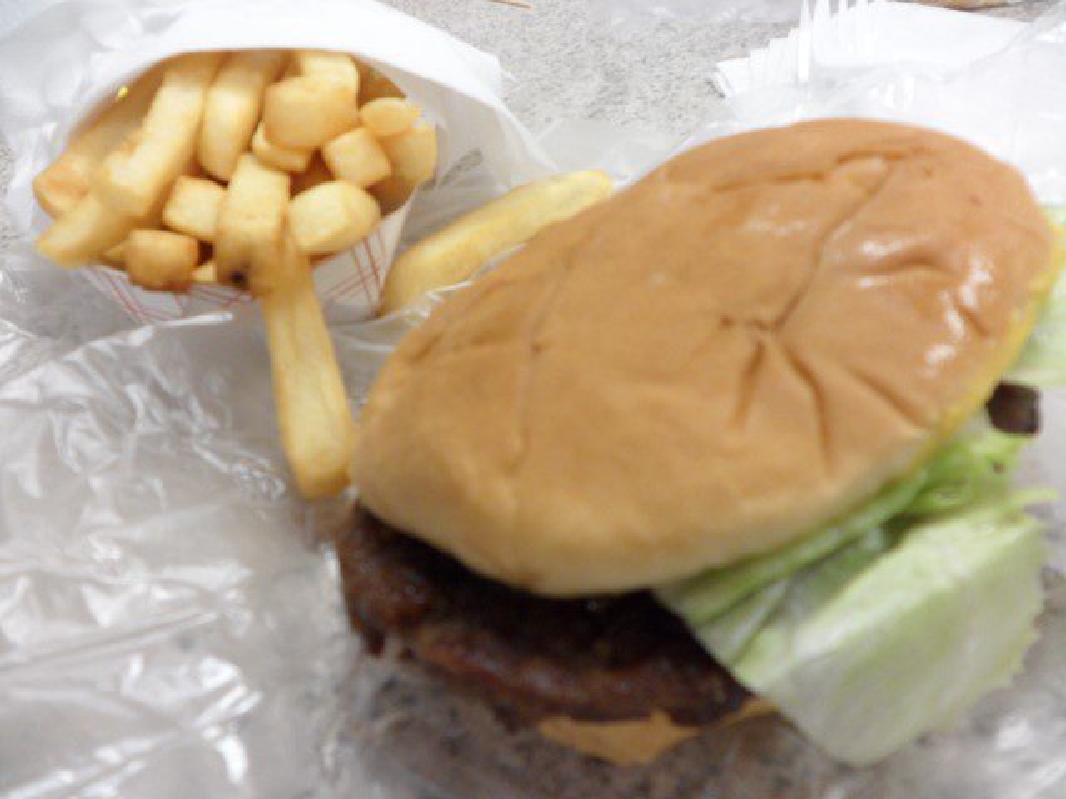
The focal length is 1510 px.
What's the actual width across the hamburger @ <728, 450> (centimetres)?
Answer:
Approximately 11.7 cm
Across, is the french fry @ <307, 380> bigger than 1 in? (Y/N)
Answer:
N
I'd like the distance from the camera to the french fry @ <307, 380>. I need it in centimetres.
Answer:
Approximately 29.8 cm
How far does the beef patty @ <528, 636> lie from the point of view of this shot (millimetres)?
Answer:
Approximately 232 mm
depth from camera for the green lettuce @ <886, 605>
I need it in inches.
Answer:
Approximately 8.8 in
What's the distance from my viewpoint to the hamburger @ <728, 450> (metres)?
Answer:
Approximately 0.216 m
